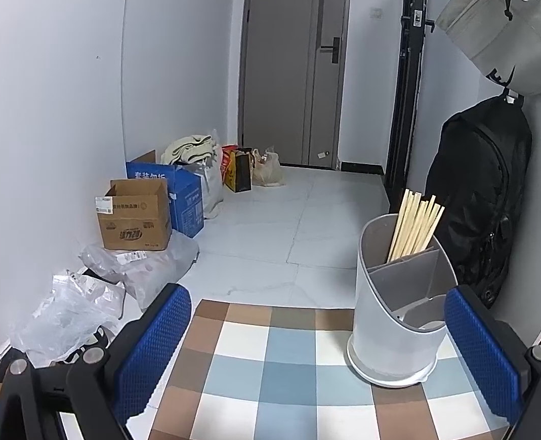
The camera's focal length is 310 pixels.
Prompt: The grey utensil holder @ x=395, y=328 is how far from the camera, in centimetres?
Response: 26.2

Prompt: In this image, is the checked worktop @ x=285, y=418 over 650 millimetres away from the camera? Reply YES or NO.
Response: NO

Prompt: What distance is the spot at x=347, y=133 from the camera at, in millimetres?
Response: 2403

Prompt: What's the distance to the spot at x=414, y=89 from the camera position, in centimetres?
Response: 84.5

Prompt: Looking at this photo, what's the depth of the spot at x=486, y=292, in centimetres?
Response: 45.0

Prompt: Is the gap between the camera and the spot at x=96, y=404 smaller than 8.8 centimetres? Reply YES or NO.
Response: YES

